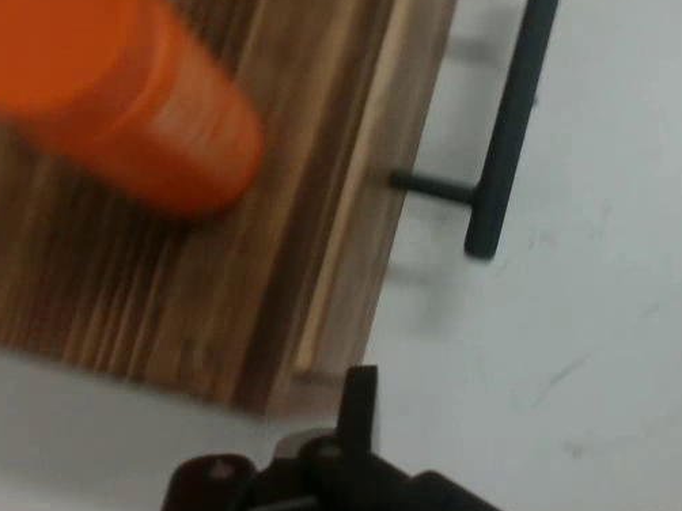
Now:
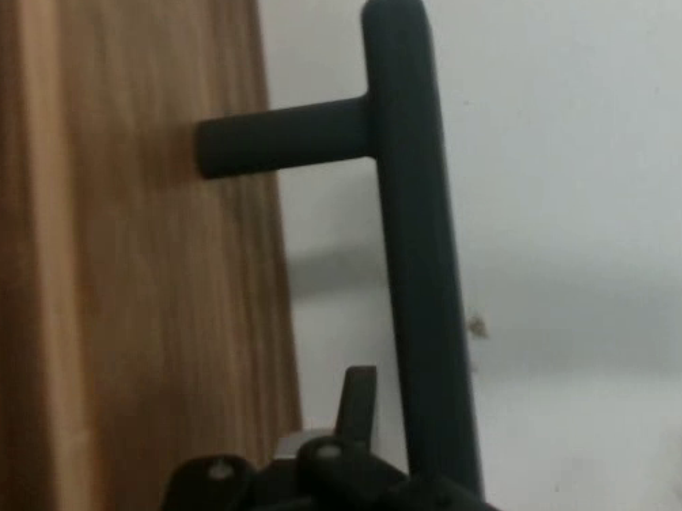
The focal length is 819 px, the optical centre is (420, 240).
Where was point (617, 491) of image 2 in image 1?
[570, 200]
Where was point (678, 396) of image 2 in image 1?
[618, 163]
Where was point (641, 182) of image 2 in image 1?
[638, 55]
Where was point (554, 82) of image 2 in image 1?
out of view
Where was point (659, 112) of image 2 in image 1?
[659, 24]
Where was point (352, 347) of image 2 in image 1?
[457, 90]
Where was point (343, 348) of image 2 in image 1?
[452, 89]
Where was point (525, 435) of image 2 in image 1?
[532, 160]
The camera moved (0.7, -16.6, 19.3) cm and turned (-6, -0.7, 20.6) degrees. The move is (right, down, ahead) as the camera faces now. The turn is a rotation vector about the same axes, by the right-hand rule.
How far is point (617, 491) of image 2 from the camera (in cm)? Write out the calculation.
Match in image 1: (570, 200)
Lens distortion: small
Corrected for the turn = (570, 200) rotated by (6, 0.7, -20.6) degrees = (543, 62)
Shift in y = 62 - 491 = -429 px
Pixels from centre = 62 - 240 = -178 px
Depth = (focal length × move down - pixels from centre × move ahead) / shift = (819 × (-16.6) - (-178) × 19.3) / (-429) = (-13595.4 - (-3435.4)) / (-429) = -10160 / (-429) = 23.7 cm
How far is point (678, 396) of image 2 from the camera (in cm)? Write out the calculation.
Match in image 1: (618, 163)
Lens distortion: small
Corrected for the turn = (618, 163) rotated by (6, 0.7, -20.6) degrees = (576, 8)
Shift in y = 8 - 396 = -388 px
Pixels from centre = 8 - 240 = -232 px
Depth = (focal length × move down - pixels from centre × move ahead) / shift = (819 × (-16.6) - (-232) × 19.3) / (-388) = (-13595.4 - (-4477.6)) / (-388) = -9117.8 / (-388) = 23.5 cm
